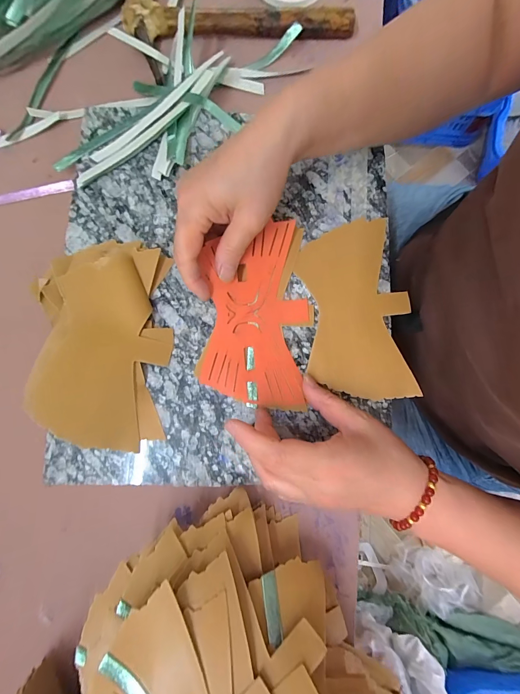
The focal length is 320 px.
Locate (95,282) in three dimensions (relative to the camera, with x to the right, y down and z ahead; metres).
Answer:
(-0.139, -0.055, 0.270)

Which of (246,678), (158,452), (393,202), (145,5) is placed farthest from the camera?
(393,202)

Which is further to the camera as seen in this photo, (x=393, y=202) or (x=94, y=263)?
(x=393, y=202)

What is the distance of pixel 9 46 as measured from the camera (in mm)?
307

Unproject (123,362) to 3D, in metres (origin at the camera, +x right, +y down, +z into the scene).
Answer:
(-0.114, 0.013, 0.265)

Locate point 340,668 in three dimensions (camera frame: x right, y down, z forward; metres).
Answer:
(0.054, 0.216, 0.215)

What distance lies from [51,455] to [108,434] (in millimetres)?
59

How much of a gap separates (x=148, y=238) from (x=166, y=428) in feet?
0.574

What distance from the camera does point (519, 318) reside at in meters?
0.199

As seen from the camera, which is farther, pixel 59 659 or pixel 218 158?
pixel 59 659

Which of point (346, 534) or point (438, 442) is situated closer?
point (346, 534)

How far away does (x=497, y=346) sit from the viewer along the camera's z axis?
221mm

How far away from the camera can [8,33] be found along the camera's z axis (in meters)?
0.299

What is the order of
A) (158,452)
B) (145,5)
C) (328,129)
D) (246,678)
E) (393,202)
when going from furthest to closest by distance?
(393,202) > (145,5) > (158,452) > (328,129) > (246,678)

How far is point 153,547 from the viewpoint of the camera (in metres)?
0.221

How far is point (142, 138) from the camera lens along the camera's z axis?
1.010 ft

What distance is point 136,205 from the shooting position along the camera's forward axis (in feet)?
0.991

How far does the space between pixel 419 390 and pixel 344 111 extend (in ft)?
0.759

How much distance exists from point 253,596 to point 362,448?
0.124 m

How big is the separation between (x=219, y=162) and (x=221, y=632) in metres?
0.303

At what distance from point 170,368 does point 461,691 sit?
0.993 m

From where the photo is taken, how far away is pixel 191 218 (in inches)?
9.00

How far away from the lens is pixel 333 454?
21.3cm
